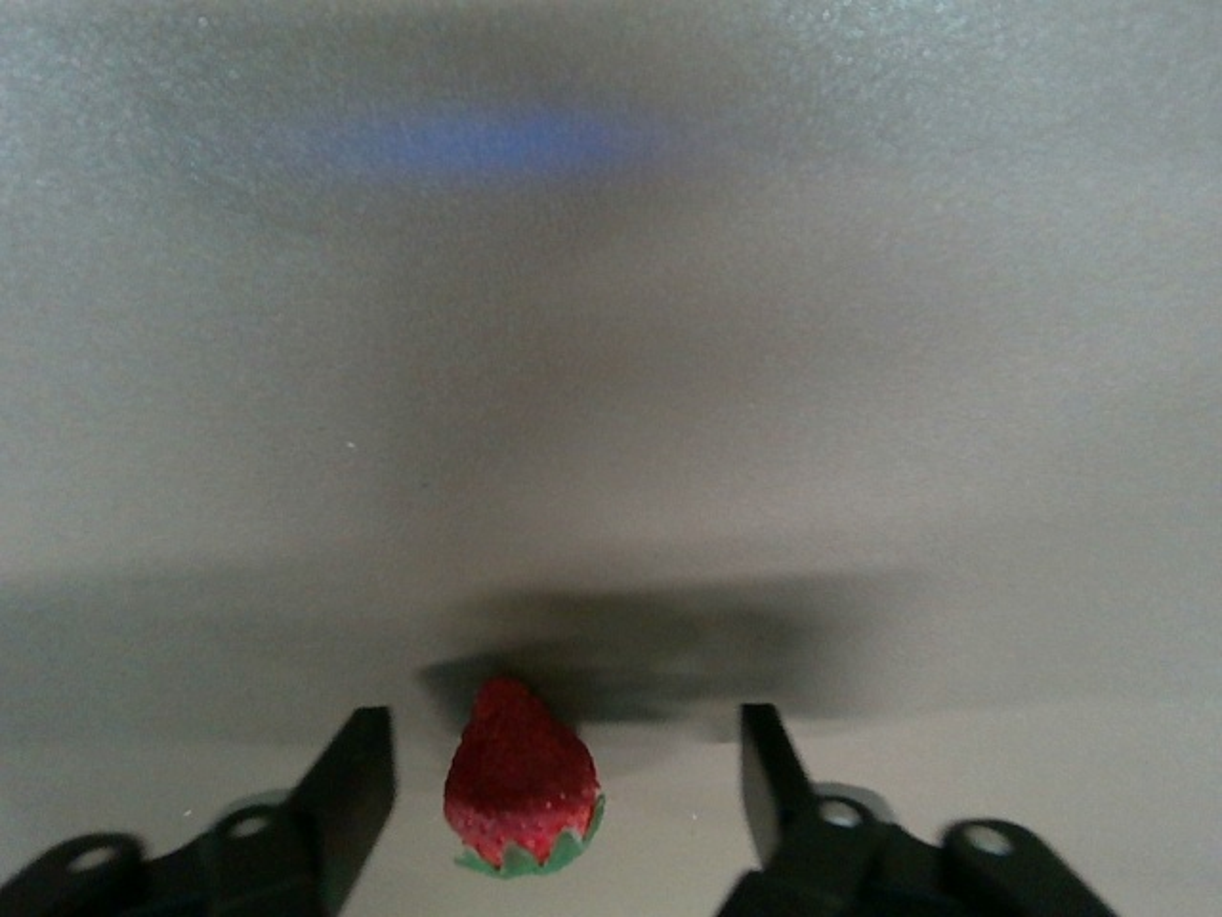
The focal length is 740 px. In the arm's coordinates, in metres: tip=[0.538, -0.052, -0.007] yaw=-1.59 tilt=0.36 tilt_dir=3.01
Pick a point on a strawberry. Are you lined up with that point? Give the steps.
Strawberry: at (524, 803)
Going straight down, the gripper lands at: (567, 730)
Error right in the image ≈ -0.006 m
Error up in the image ≈ 0.006 m, after correcting for the viewing angle (in raw pixels, the point is below the landing spot)
Image right, in the arm's axes = (cos(yaw), sin(yaw)) = (cos(-1.59), sin(-1.59)) = (-0.019, -1.000)
Image up, in the arm's axes = (-sin(yaw), cos(yaw)) = (1.000, -0.019)
Move = error right × image right + error up × image up = -0.006 × (-0.019, -1.000) + 0.006 × (1.000, -0.019) = (0.006, 0.006) m
Goal = tip + move = (0.538, -0.052) + (0.006, 0.006) = (0.544, -0.046) m
Distance to move = √(0.006² + 0.006²) = 0.008 m
Lined up (within 0.02 m)? 0.008 < 0.02, so yes
